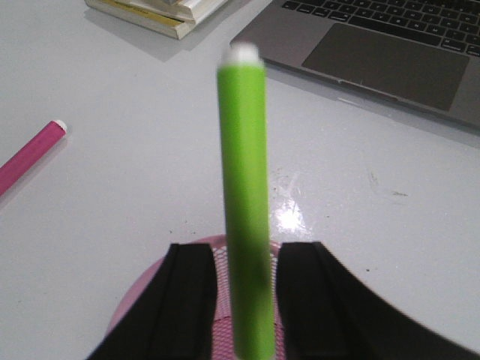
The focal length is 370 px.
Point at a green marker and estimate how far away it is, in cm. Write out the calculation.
Position in the image: (241, 75)
Opposite edges: (224, 202), (267, 200)
Span in the image = √((267 − 224)² + (202 − 200)²) = 43 px
Actual span ≈ 1.2 cm
Distance from the camera = focal length × actual span / span in the image = 370 × 1.2 / 43 = 10.3 cm
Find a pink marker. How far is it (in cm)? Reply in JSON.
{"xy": [54, 131], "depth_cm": 32.1}
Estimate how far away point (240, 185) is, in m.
0.103
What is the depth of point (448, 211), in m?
0.268
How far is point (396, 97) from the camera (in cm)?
32.9
